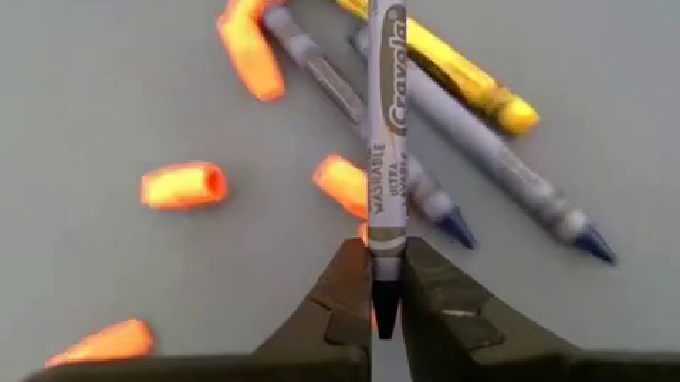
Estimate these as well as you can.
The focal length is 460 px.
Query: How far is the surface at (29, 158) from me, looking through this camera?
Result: about 143 millimetres
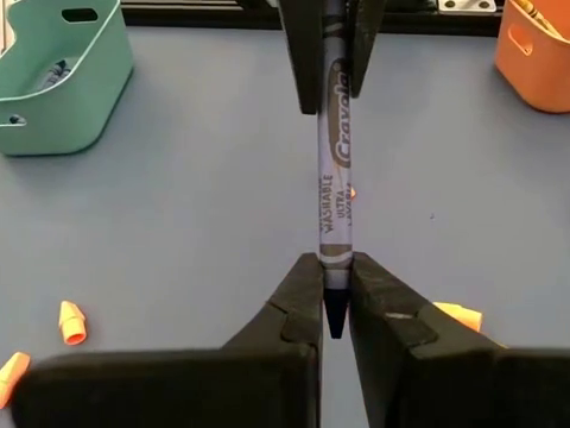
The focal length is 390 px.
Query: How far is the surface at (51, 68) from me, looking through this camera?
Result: about 370 millimetres
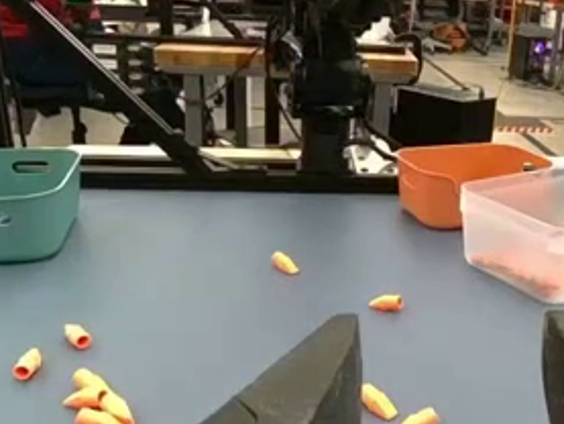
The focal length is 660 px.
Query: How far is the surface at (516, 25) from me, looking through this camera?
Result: about 4540 millimetres
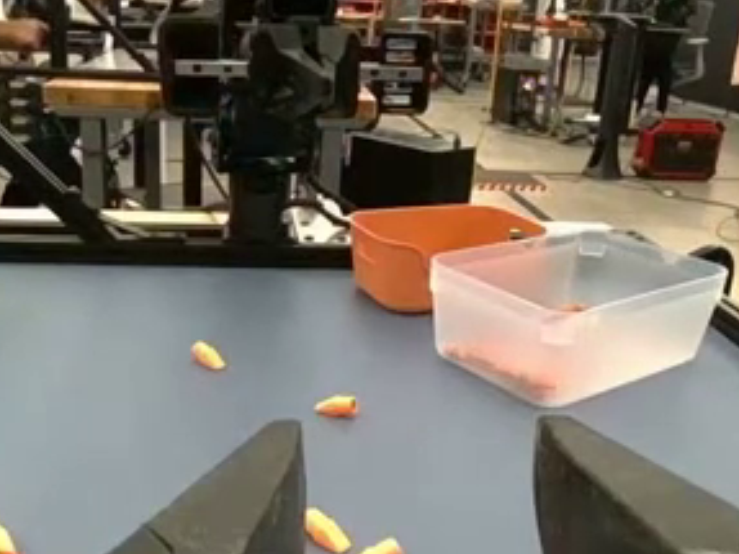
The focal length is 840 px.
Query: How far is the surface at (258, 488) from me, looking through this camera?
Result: about 82 millimetres
